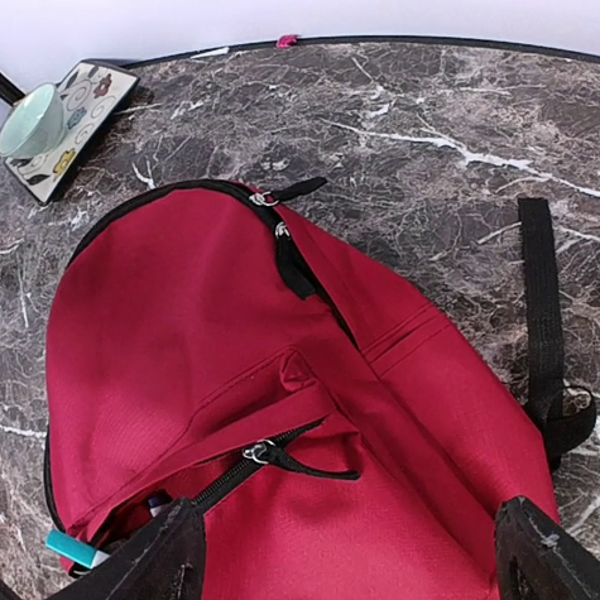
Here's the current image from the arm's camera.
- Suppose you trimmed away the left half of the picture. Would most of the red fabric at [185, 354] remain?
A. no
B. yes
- A.
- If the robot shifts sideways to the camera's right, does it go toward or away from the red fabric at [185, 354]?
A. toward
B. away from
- B.
